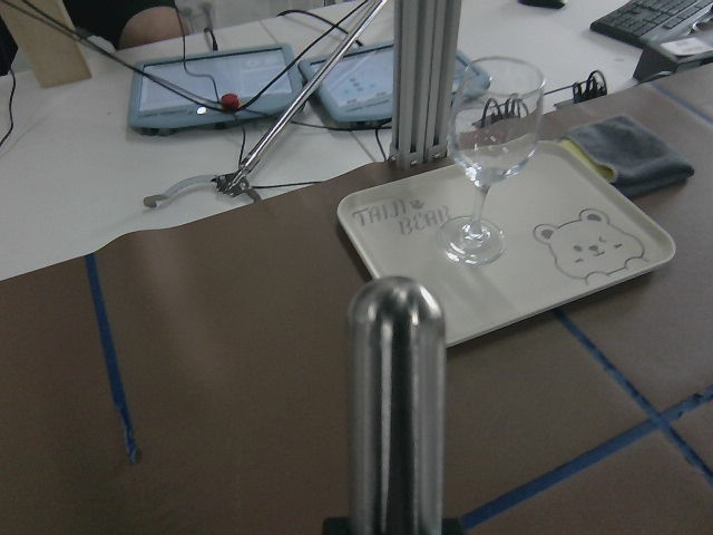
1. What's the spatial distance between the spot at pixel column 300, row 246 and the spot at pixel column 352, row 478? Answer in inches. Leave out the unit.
17.7
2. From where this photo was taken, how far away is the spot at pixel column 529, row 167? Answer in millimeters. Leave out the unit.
633
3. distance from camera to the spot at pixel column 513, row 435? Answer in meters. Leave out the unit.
0.420
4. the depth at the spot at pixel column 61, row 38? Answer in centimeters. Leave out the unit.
93.9
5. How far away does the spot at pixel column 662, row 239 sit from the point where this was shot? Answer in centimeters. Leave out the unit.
54.5
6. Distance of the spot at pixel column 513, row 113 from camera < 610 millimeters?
yes
